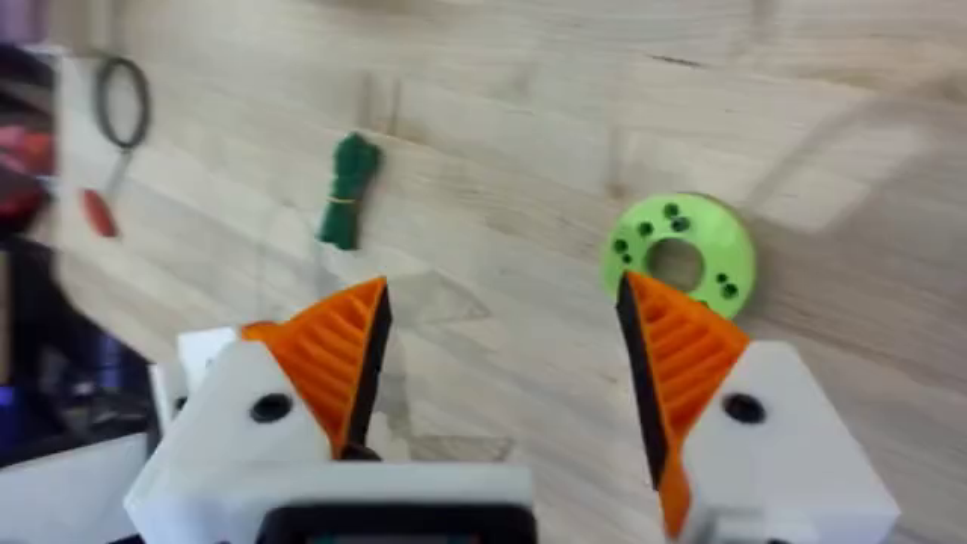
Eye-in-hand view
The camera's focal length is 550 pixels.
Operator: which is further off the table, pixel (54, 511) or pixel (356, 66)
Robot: Pixel (54, 511).
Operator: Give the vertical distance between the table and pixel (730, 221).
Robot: 20 mm.
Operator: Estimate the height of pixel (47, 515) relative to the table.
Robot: 245 mm.
